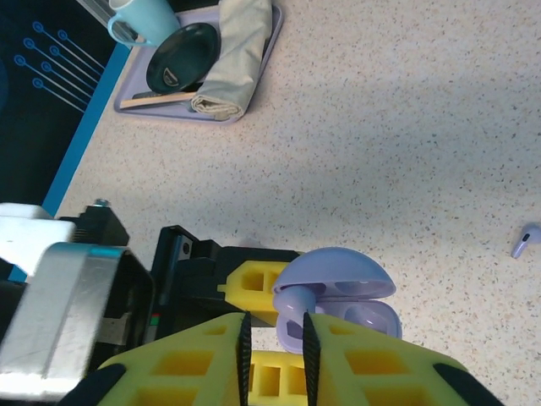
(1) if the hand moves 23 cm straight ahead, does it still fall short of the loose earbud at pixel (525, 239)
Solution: no
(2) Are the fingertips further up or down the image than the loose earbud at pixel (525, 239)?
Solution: down
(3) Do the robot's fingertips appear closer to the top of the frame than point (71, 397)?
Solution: yes
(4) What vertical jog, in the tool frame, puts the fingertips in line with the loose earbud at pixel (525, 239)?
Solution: down 7.9 cm
